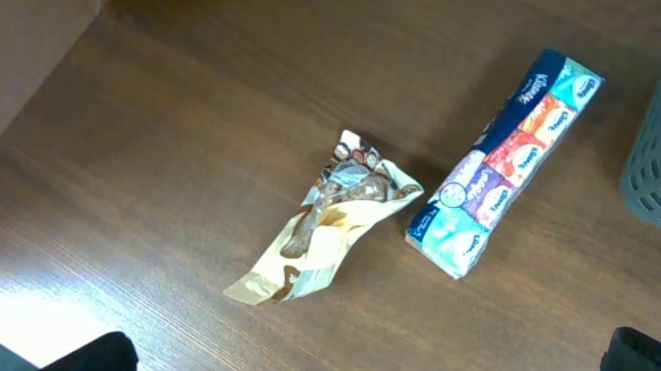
**Planning a pinch grasp: is the colourful tissue pack located at <457, 220> narrower than the 6 inches finger gap?
a) Yes
b) No**
a

**What distance separates the colourful tissue pack located at <457, 220> from the gold snack wrapper located at <363, 190>?
a) 8 inches
b) 2 inches
c) 1 inch
d) 4 inches**
d

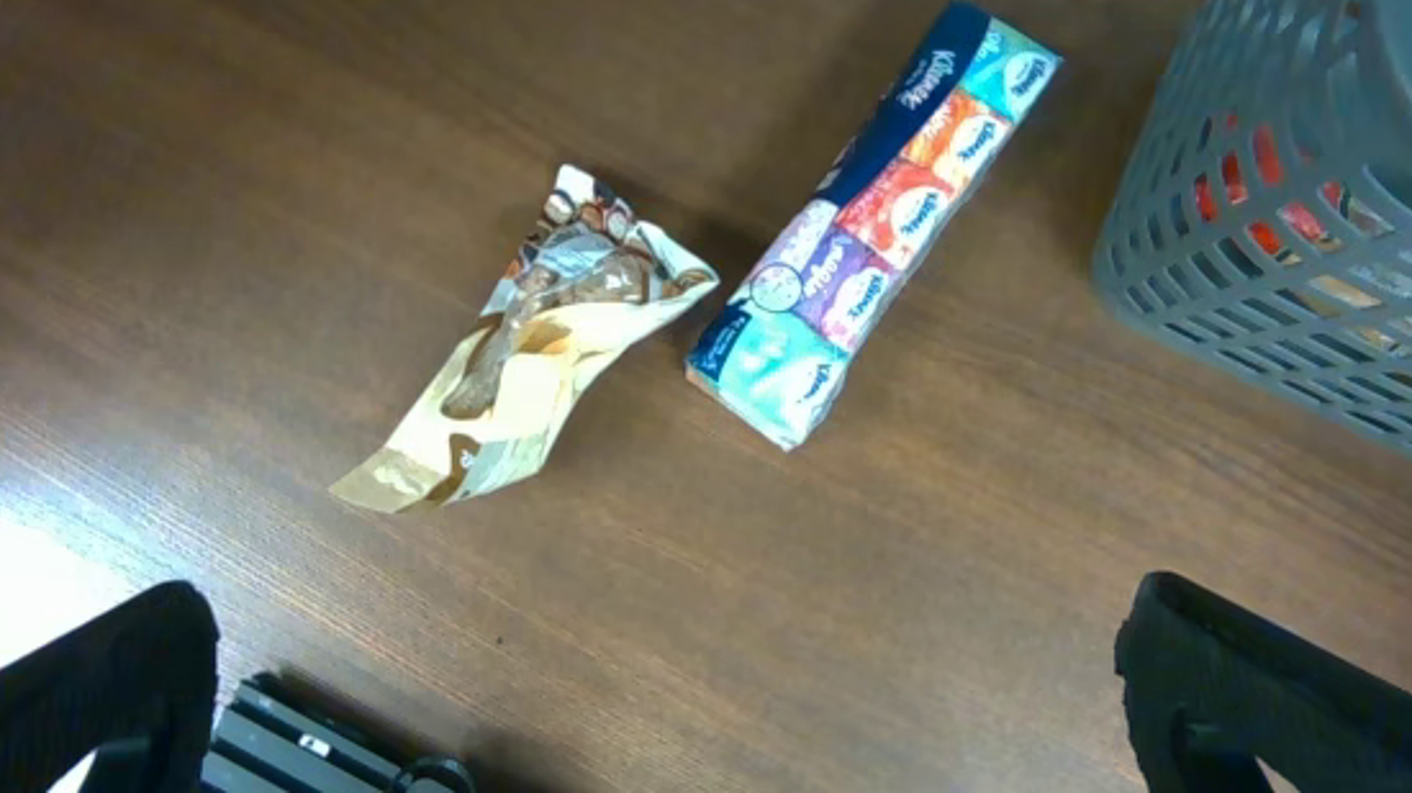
**What distance separates the colourful tissue pack located at <768, 360> from the gold snack wrapper located at <596, 283>?
a) 7 inches
b) 4 inches**
b

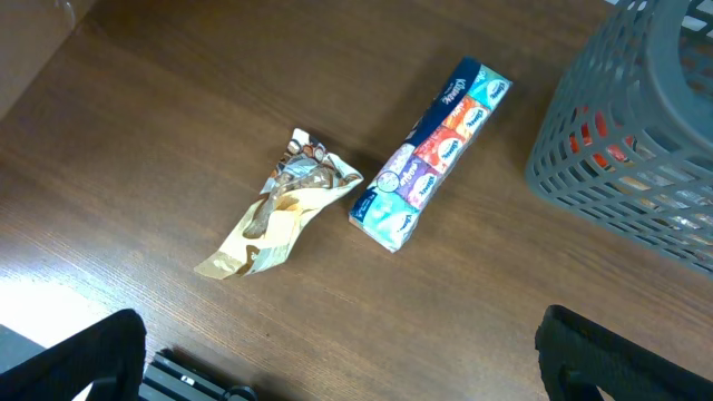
**What distance separates the gold snack wrapper located at <313, 178> from the colourful tissue pack located at <387, 209>? Round it.**
4 inches

